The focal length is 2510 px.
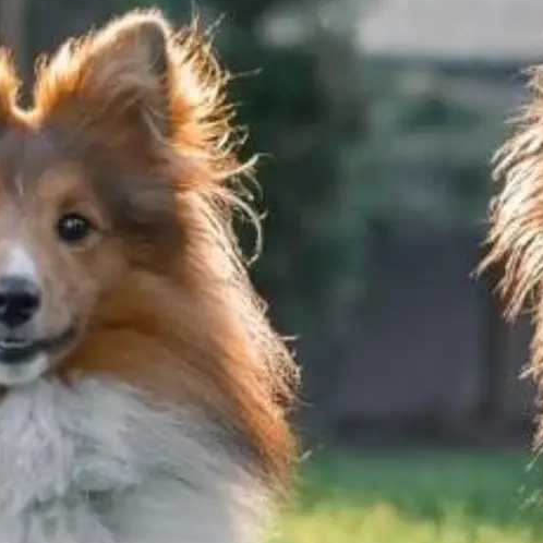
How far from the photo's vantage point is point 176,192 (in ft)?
17.0

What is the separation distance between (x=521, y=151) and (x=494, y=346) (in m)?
10.5

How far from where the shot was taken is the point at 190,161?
17.3ft

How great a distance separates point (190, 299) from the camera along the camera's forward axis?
16.8 feet

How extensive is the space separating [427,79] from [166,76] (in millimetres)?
11205

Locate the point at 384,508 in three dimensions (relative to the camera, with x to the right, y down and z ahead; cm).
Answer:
(47, 99, 1047)

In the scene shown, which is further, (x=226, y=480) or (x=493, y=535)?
(x=493, y=535)

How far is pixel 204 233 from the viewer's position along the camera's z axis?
5.27 meters

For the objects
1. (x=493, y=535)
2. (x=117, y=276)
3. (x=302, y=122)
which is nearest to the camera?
(x=117, y=276)

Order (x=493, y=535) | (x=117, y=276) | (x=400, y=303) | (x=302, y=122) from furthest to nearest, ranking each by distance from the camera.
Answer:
(x=400, y=303), (x=302, y=122), (x=493, y=535), (x=117, y=276)

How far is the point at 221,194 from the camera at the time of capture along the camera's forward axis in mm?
5401

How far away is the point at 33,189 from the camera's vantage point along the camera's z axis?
4.91m

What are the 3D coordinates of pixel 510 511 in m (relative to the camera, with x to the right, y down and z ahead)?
(1.00, 1.01, 10.46)

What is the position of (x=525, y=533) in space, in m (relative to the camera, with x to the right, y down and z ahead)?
(0.98, 1.02, 9.67)

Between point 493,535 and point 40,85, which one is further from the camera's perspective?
point 493,535

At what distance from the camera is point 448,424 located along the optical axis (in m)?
16.1

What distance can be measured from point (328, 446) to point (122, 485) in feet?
33.9

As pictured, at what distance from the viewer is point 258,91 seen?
550 inches

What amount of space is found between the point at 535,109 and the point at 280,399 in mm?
925

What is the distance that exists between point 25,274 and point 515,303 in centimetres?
147

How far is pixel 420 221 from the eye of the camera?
16127mm

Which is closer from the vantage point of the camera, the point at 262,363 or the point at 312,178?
the point at 262,363

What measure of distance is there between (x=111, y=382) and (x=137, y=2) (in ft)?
30.6
